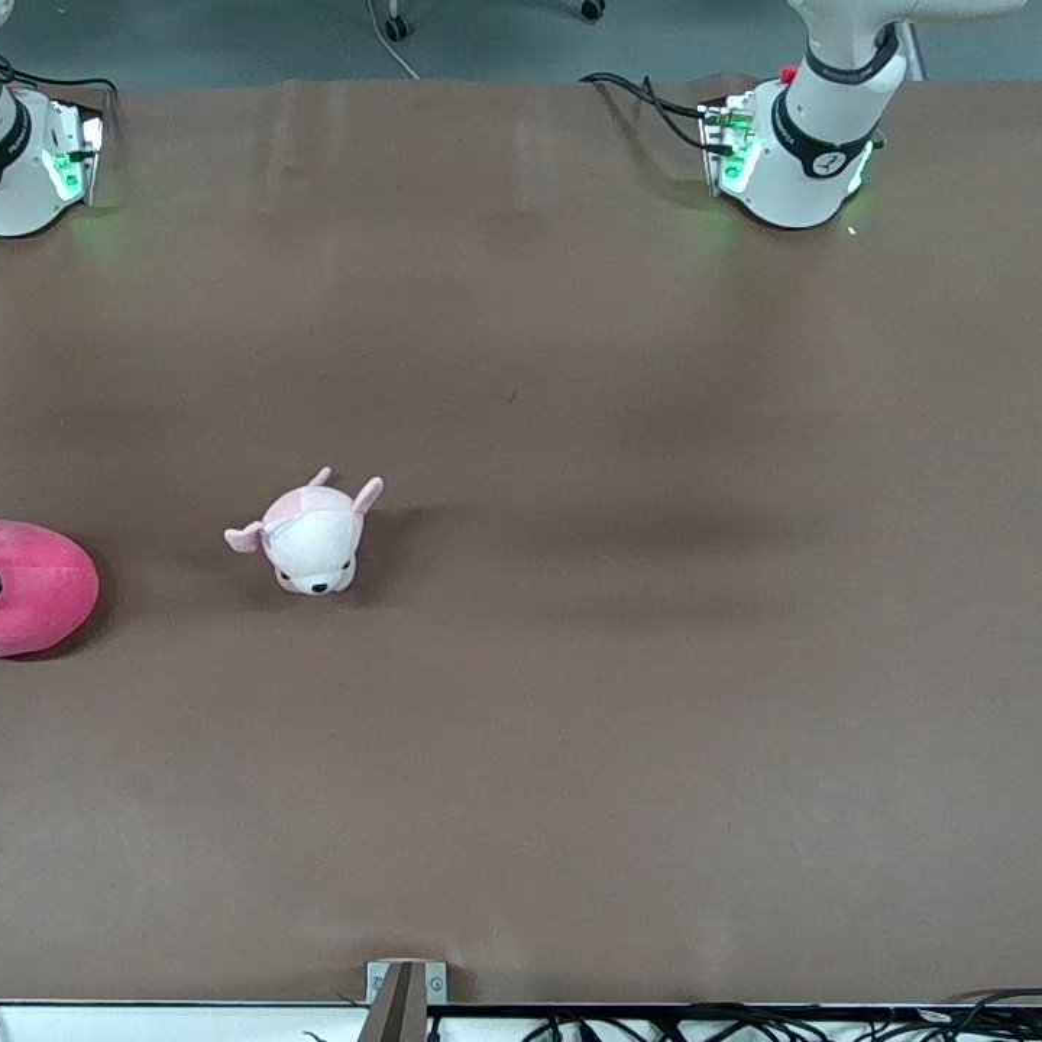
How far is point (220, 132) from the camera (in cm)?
134.9
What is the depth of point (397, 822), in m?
1.016
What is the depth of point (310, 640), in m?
1.090
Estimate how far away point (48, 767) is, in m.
1.044
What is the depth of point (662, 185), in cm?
131.0
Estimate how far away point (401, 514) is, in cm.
114.3
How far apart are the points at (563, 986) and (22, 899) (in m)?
0.564
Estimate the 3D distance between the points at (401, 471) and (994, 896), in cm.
77.9
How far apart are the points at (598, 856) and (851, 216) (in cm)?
90.1
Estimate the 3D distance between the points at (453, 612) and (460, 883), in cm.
29.1
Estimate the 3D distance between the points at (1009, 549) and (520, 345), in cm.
62.5
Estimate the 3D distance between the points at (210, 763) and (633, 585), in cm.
51.8
